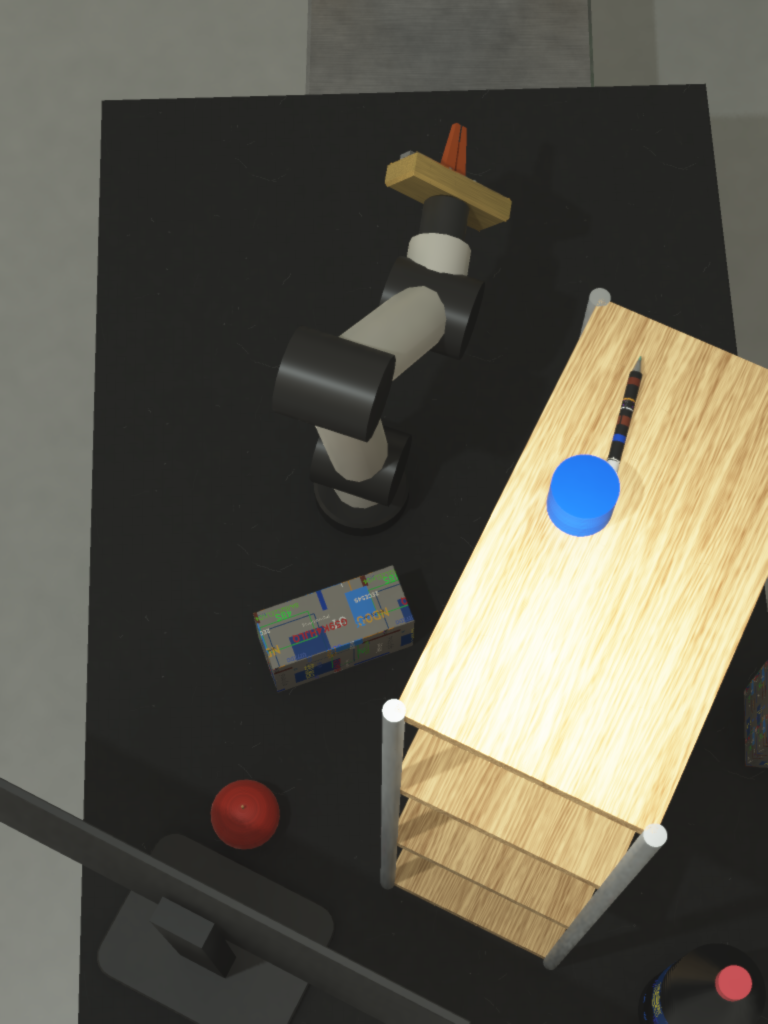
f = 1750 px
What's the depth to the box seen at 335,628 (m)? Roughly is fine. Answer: 1.9 m
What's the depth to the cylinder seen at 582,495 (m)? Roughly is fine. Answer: 1.2 m
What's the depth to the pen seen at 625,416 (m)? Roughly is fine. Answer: 1.3 m
